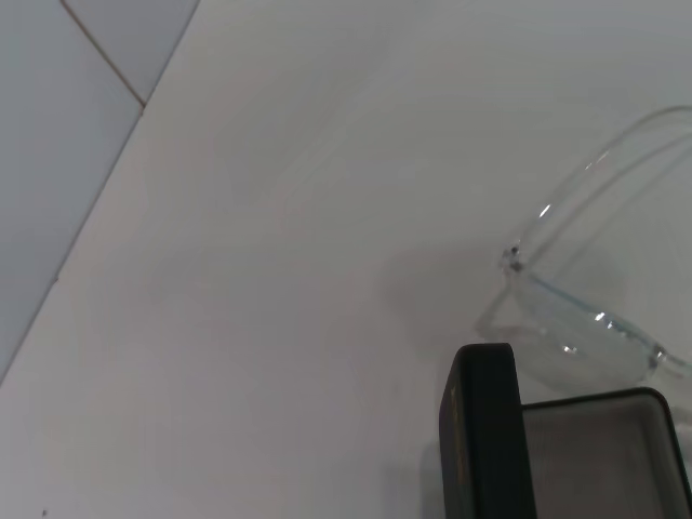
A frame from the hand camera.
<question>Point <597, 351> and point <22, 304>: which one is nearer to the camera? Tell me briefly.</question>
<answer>Should be point <597, 351>.</answer>
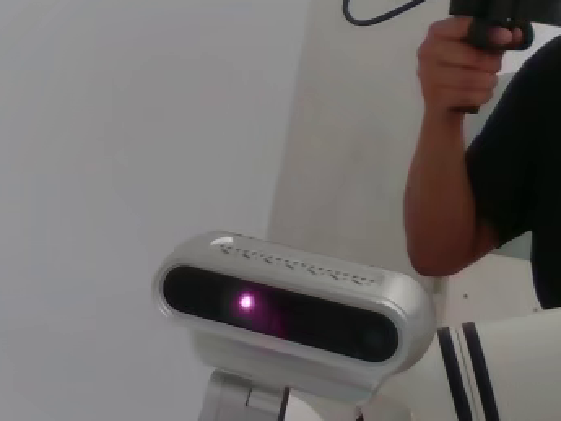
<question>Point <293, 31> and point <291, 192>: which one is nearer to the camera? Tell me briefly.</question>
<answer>Should be point <293, 31>.</answer>
